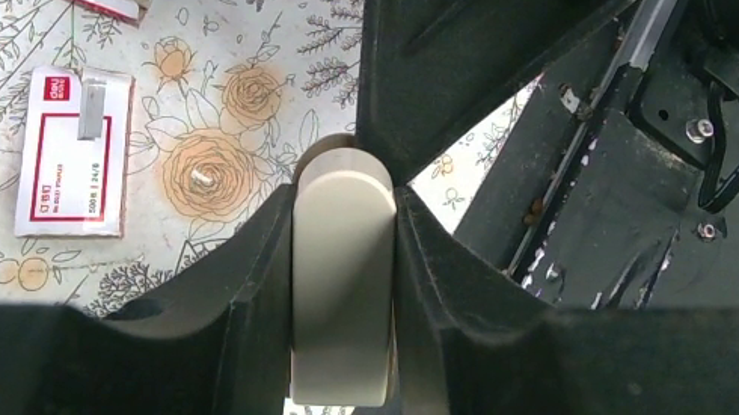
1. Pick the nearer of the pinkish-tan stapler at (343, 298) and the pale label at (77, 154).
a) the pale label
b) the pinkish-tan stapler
b)
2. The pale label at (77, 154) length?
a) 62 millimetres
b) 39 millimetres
a)
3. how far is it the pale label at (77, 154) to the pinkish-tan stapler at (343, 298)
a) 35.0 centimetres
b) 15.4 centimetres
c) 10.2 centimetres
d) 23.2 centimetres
b)
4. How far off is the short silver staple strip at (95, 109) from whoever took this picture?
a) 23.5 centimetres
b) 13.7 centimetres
a)
